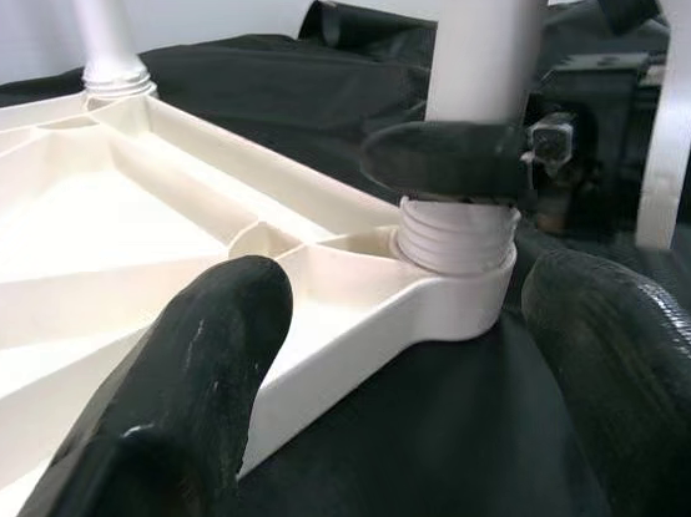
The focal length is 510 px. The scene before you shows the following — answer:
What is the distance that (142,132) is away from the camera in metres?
0.37

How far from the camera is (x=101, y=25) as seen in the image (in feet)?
1.21

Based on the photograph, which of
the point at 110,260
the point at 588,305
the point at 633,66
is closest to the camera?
the point at 588,305

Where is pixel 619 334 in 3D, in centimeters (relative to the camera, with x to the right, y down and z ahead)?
(3.7, 1.0, 6.8)

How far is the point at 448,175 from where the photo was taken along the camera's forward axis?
17.2cm

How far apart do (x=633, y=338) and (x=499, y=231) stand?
13.3 cm

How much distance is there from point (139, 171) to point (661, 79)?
0.27 metres

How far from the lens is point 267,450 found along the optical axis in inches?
6.60

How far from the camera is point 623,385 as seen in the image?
65mm

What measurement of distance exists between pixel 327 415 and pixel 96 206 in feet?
0.62

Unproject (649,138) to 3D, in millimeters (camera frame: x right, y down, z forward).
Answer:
(86, -34, 138)

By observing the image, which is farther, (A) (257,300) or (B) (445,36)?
(B) (445,36)

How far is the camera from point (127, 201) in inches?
11.44

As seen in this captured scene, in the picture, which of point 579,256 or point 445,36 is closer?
point 579,256

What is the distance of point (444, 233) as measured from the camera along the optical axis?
195 mm

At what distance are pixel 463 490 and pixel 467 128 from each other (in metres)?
0.12

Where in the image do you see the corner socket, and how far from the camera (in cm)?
(458, 279), 20.2 cm

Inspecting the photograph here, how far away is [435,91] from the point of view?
18.6 cm
